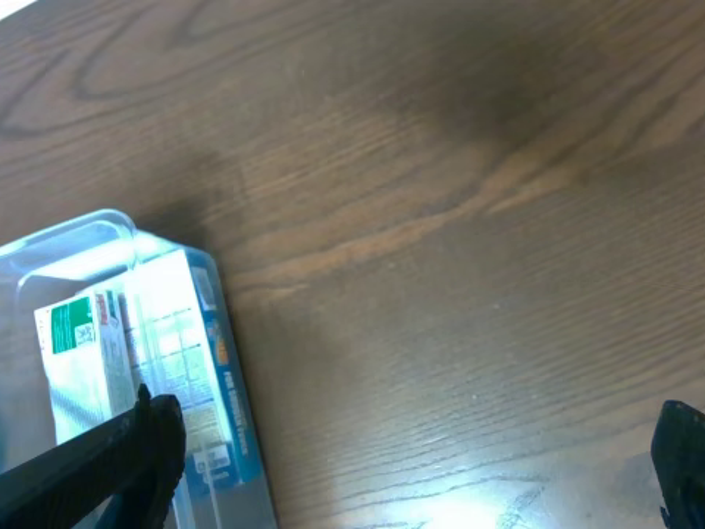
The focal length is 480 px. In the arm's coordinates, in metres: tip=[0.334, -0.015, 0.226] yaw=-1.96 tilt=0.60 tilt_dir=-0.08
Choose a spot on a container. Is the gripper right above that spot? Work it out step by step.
Container: pixel (25, 276)
Where the gripper would land: (489, 361)
Offset right in the image ≈ -0.304 m
Offset up in the image ≈ 0.055 m
Image right, in the arm's axes = (cos(yaw), sin(yaw)) = (cos(-1.96), sin(-1.96)) = (-0.379, -0.925)
Image up, in the arm's axes = (-sin(yaw), cos(yaw)) = (0.925, -0.379)
Move = offset right × image right + offset up × image up = -0.304 × (-0.379, -0.925) + 0.055 × (0.925, -0.379) = (0.166, 0.260) m
Target = tip + move = (0.334, -0.015) + (0.166, 0.260) = (0.500, 0.245) m
Distance to move = √(0.166² + 0.260²) = 0.308 m
Lined up (within 0.02 m)? 0.308 ≥ 0.02, so no
